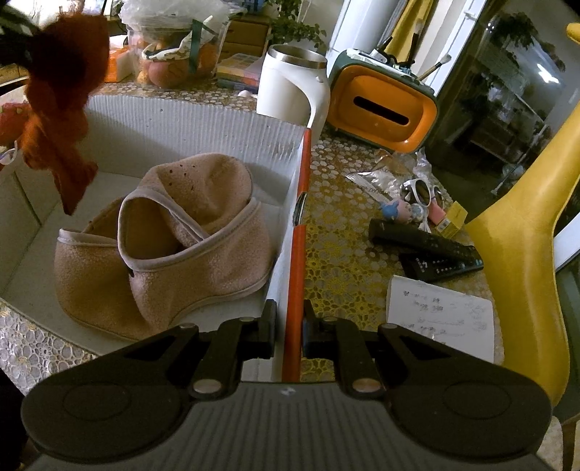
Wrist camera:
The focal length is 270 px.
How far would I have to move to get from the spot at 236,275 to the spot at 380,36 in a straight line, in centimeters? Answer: About 163 cm.
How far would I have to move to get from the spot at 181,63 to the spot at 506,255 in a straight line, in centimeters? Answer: About 88 cm.
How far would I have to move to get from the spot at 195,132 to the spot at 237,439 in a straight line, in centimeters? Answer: About 25 cm.
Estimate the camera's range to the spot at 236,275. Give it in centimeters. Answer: About 19 cm.
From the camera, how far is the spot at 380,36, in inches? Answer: About 45 in.
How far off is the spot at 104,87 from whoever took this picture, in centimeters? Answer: About 40 cm.
